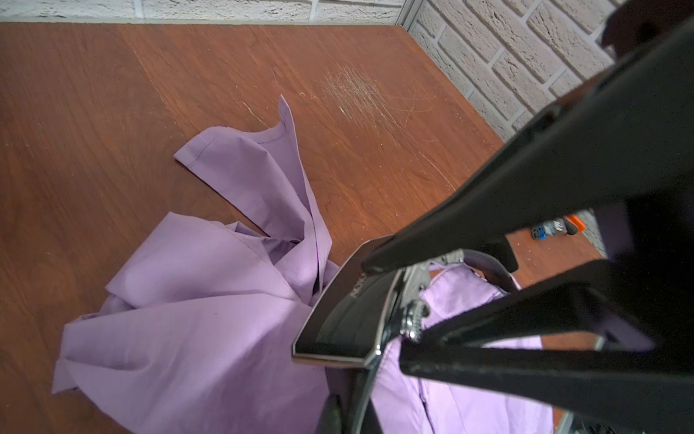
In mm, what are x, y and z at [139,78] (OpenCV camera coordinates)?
(-253, -157, 372)

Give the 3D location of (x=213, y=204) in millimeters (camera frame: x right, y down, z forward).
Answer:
(-143, -11, 318)

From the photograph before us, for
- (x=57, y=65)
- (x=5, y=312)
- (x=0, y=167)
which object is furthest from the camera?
(x=57, y=65)

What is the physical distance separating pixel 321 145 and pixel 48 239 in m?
0.30

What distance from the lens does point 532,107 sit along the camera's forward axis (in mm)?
625

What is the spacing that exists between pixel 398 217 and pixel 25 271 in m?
0.38

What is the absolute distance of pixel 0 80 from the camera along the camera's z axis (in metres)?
0.31

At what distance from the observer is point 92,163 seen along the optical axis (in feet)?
0.97

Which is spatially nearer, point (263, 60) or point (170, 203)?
point (170, 203)

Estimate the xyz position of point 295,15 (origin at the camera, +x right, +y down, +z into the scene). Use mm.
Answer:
(-100, -366, 601)

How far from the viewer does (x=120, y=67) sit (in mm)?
371

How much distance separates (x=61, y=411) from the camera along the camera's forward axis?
0.647 feet

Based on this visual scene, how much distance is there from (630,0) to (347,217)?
0.32 metres

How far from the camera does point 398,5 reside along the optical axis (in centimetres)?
74.0

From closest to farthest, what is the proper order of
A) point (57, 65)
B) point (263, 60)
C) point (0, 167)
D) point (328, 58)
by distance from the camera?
point (0, 167) → point (57, 65) → point (263, 60) → point (328, 58)

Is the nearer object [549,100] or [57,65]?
[57,65]

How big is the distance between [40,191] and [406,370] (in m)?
0.35

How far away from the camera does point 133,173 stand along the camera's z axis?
0.31 m

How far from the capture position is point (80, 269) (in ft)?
0.81

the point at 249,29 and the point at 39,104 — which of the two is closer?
the point at 39,104

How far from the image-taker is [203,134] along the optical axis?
0.35 metres

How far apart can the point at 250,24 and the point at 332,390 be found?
589mm

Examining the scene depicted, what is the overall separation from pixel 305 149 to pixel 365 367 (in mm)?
357
